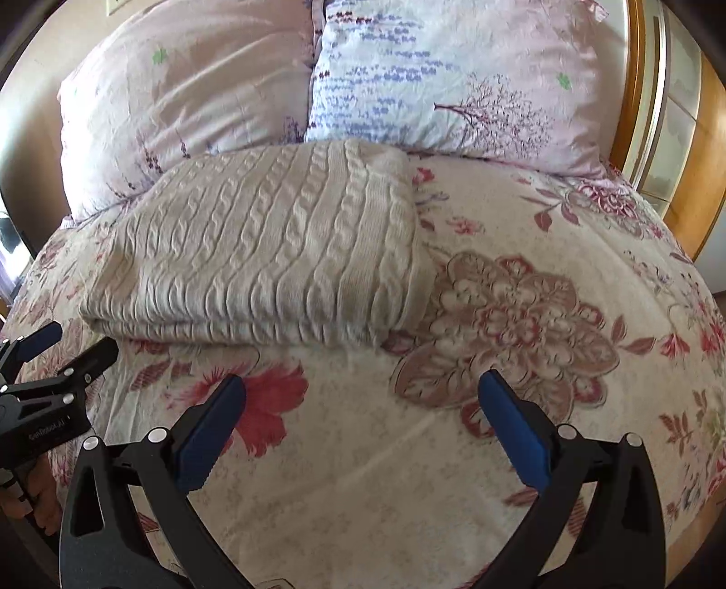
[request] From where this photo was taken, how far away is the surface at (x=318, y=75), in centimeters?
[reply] I'd say 26.1 cm.
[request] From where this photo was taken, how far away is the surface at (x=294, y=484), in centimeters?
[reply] I'd say 10.0 cm.
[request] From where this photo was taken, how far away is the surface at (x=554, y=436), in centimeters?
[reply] I'd say 6.1 cm.
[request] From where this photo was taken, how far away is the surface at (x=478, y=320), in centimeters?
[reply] I'd say 15.0 cm.
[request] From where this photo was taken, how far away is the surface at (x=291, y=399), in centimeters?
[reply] I'd say 12.8 cm.
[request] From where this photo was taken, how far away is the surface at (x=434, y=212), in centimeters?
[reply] I'd say 21.6 cm.
